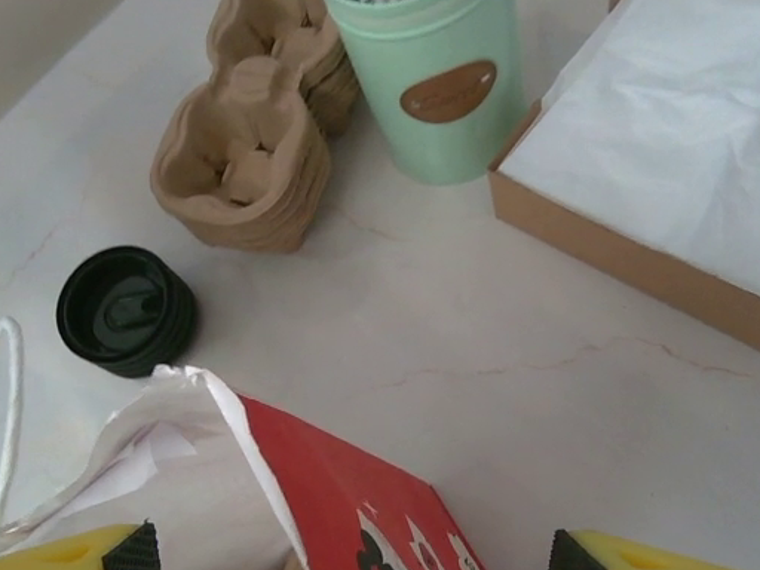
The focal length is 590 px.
In the image, the sideways direction toward the mint-green holder seen at (403, 42) for the gripper is right.
Gripper direction (vertical, image) to get closer to the mint-green holder seen at (403, 42): up.
